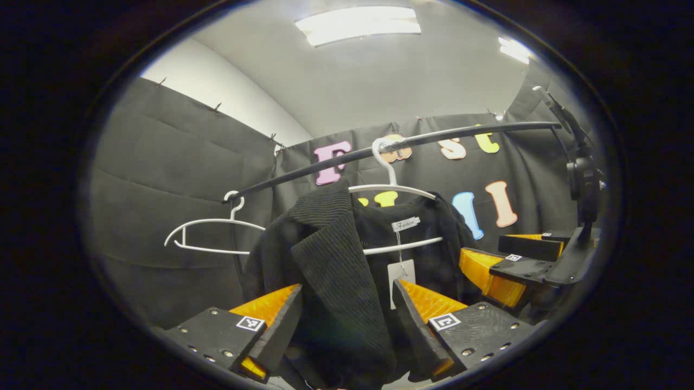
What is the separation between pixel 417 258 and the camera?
0.26m

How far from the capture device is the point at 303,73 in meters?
1.77

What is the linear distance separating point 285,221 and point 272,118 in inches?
100.45

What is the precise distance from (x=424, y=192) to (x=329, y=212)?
184mm

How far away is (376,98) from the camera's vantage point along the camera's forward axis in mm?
2244

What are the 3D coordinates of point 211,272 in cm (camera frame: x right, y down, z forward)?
(-68.0, 43.0, 60.1)

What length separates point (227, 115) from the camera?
40.52 inches

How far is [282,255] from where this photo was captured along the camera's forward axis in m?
0.16

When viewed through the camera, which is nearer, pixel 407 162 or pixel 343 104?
pixel 407 162

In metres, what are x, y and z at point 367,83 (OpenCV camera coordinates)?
(0.304, -1.852, 1.950)

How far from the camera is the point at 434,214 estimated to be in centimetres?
27.9

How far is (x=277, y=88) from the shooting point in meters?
2.02

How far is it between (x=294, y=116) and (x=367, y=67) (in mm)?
1669

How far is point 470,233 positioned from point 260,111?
8.281 ft

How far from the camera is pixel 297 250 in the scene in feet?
0.50

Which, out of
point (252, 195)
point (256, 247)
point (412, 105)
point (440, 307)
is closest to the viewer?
point (440, 307)

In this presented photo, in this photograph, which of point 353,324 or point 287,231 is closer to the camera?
point 353,324

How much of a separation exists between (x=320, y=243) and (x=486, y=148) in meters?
1.10

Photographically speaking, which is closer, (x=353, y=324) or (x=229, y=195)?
(x=353, y=324)

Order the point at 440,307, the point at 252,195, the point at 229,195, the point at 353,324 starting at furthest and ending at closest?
the point at 252,195
the point at 229,195
the point at 353,324
the point at 440,307

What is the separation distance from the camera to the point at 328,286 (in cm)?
13.0

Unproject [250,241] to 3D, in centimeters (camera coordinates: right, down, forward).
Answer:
(-59.3, 31.2, 92.6)

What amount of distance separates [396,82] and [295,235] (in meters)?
2.65
